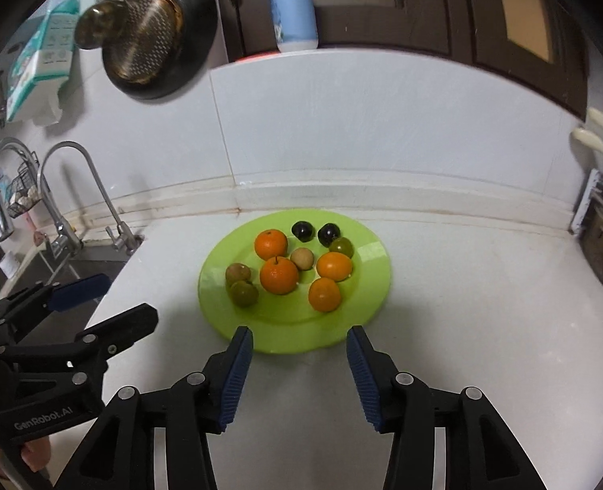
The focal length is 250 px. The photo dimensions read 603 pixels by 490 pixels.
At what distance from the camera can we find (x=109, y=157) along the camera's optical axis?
379 mm

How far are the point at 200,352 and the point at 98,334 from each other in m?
0.151

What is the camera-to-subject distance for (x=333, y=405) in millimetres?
168

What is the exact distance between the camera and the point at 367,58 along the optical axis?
247 mm

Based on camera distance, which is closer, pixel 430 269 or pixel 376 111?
pixel 430 269

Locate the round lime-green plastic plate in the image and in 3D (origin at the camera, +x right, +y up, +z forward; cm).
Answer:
(370, 251), at (8.1, -0.7, 28.1)

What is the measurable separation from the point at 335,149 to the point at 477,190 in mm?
248

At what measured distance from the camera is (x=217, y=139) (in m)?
0.352

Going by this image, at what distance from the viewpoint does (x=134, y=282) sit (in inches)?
12.14

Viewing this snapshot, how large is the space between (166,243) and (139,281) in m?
0.089

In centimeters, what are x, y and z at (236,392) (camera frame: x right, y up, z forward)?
(-2.5, -5.5, 7.8)

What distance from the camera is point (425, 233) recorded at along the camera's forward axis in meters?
0.324

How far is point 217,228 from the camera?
386 millimetres

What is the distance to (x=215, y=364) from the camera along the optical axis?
0.082 metres

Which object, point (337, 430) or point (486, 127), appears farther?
point (486, 127)

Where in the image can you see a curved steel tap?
[97,183]

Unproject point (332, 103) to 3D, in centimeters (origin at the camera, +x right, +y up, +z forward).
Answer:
(4.2, 19.7, 29.8)

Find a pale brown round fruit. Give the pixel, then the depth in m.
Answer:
[301, 258], 0.272 m

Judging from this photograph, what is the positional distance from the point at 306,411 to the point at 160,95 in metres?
0.458

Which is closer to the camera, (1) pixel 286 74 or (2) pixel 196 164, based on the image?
(1) pixel 286 74

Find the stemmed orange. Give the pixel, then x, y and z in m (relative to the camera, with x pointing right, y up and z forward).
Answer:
(279, 275), at (-0.022, -0.030, 0.245)
